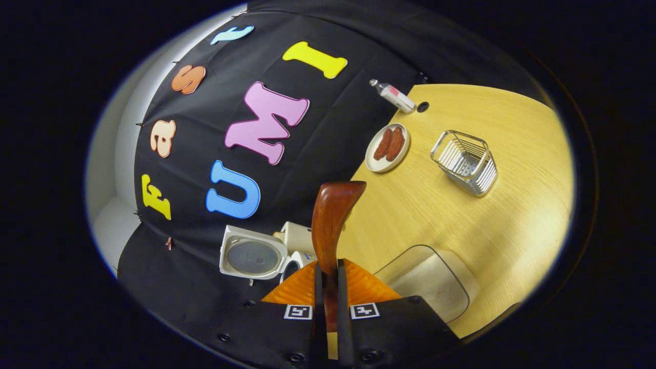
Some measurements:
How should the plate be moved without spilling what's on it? Grip it by the rim and keep it level while moving it slowly.
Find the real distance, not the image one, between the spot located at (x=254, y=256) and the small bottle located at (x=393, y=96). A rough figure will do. About 793 mm.
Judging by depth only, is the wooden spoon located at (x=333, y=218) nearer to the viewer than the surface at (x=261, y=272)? Yep.
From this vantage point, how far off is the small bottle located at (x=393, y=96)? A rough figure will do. About 436 mm.
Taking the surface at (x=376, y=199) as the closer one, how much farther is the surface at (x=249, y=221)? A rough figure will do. About 302 mm.
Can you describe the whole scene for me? This is a fisheye view of a light wood table set against black cloth with colourful letters reading "Fast UMI". On the table are a bottle, a plate of reddish-brown sausage-like items, a metal wire basket and a shiny rounded metal item, with a white object with an open lid off to the left. A gripper at the bottom of the view is in use.
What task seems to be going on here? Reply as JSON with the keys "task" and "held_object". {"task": "moving or using a held utensil at a table", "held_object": "reddish-brown wooden utensil"}
